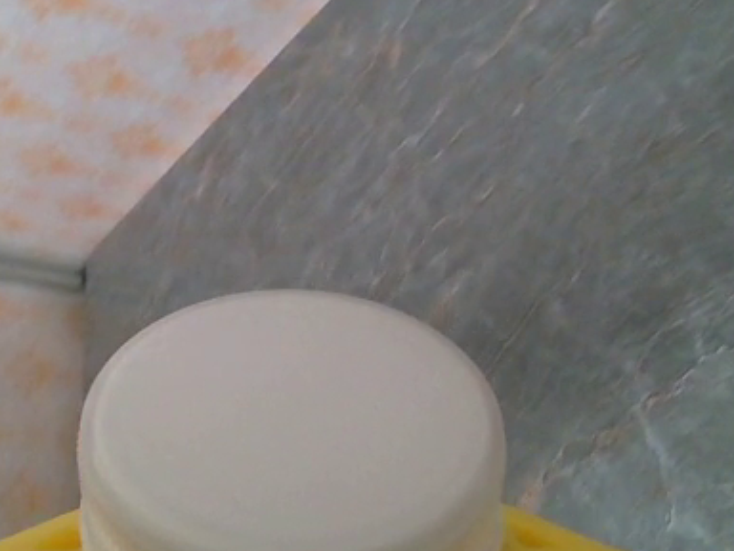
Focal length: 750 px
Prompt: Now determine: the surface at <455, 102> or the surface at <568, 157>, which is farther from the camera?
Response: the surface at <455, 102>

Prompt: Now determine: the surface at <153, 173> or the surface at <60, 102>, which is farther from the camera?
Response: the surface at <153, 173>

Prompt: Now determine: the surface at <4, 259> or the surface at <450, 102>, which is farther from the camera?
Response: the surface at <4, 259>

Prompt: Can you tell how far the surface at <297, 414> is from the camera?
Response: 6.8 cm

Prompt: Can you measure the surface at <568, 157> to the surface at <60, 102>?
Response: 43.7 cm

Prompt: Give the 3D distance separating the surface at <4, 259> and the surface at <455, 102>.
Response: 63.3 cm

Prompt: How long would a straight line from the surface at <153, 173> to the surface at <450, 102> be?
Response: 39.2 cm

